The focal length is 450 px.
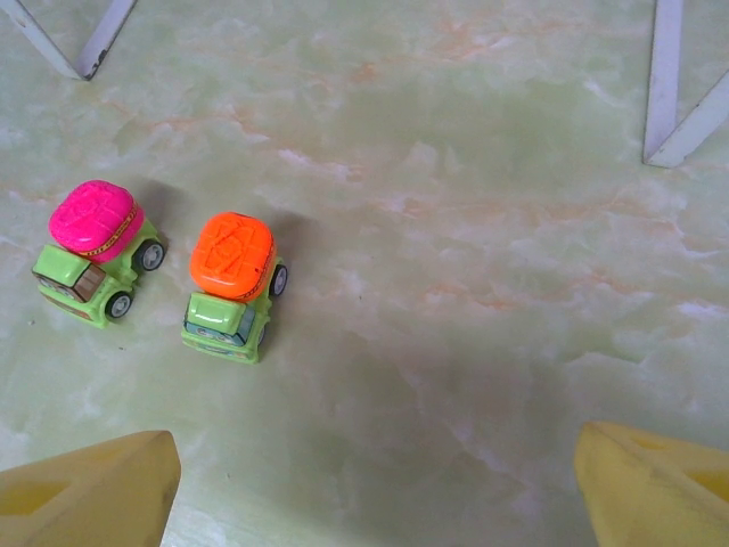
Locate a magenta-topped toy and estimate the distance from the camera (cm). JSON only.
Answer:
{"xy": [95, 244], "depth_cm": 16.0}

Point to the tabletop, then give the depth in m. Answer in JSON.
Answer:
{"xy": [478, 228], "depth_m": 0.185}

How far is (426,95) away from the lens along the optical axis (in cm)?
21.0

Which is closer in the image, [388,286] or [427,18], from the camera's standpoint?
[388,286]

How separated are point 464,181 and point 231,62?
135mm

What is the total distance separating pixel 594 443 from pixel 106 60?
0.275 m

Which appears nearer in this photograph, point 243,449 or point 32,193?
point 243,449

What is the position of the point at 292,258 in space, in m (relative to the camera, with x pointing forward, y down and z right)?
(0.187, -0.007, -0.032)

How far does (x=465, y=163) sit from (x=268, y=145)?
0.298 ft

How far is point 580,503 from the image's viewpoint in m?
0.149

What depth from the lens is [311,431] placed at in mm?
163

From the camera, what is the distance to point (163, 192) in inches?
7.95

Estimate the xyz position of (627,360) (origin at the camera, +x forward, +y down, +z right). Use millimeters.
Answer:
(163, 32, 96)

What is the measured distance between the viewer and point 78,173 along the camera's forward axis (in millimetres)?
209

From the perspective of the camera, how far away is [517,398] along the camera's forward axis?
16.2 cm

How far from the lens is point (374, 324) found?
0.175 meters

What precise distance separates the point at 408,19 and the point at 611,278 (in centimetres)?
16.2

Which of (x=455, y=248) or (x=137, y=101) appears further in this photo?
(x=137, y=101)

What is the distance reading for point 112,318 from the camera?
0.596ft
